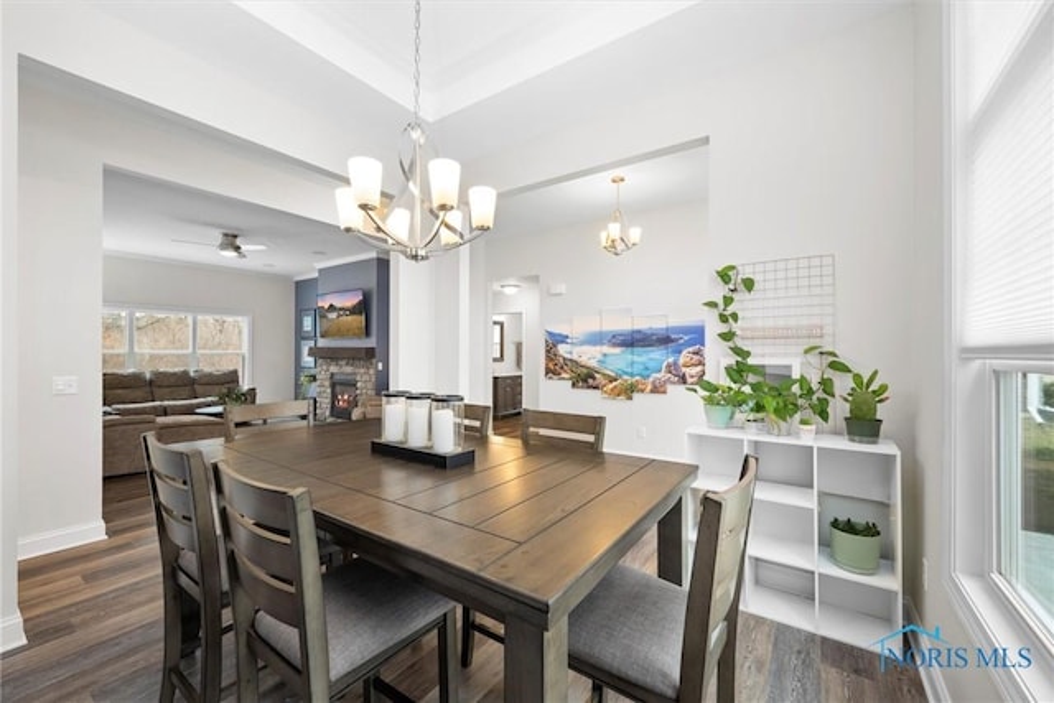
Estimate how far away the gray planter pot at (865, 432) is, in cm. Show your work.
Edge pixels: (844, 421), (882, 421)
Physical span ≈ 16.6 cm
Span in the image = 882 - 844 = 38 px
Focal length ≈ 420 px
Distance = focal length × physical span / span in the image = 420 × 16.6 / 38 = 183.5 cm
